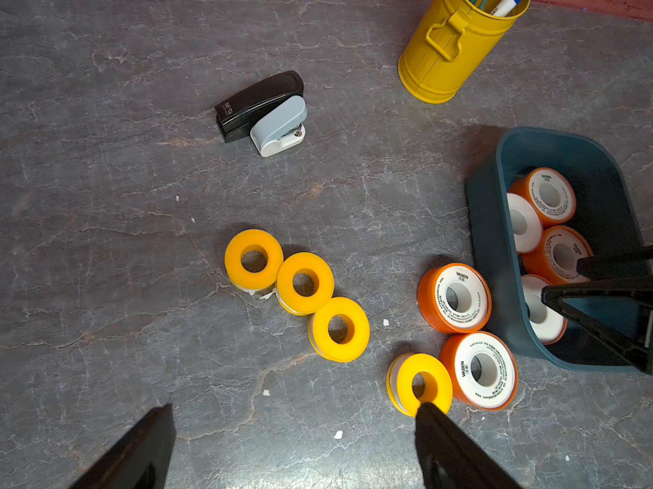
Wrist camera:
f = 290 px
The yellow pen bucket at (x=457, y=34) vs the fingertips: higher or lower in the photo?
In the photo, the yellow pen bucket at (x=457, y=34) appears higher than the fingertips.
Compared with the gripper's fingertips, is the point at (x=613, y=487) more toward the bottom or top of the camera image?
The point at (x=613, y=487) is nearer the bottom of the camera image than the gripper's fingertips.
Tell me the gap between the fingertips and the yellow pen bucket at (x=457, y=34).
396 millimeters, roughly.
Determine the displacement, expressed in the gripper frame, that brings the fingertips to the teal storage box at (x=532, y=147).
Travel 288 millimeters to the right, 40 millimeters up and 302 millimeters forward.
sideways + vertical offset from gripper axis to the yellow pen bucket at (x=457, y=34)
The in-plane displacement from the gripper axis to the yellow pen bucket at (x=457, y=34) amounts to 180 millimeters to the right and 147 millimeters up.
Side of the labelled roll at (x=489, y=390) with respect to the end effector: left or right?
Right, no doubt.
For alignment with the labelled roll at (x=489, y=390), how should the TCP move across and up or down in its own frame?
The sideways and vertical offset from the gripper's axis to the labelled roll at (x=489, y=390) is 198 millimeters to the right and 157 millimeters down.
